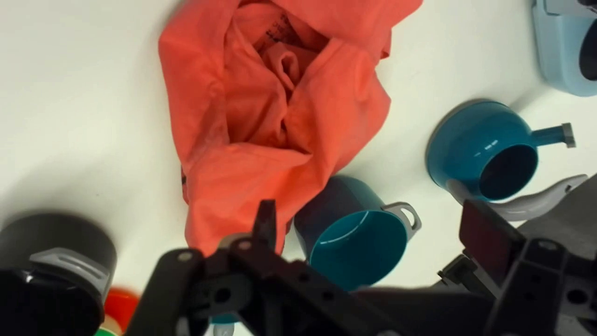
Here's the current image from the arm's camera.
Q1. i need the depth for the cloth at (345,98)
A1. 10.9in

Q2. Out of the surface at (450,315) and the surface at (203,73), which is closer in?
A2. The surface at (450,315)

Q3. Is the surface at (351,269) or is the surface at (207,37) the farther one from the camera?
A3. The surface at (351,269)

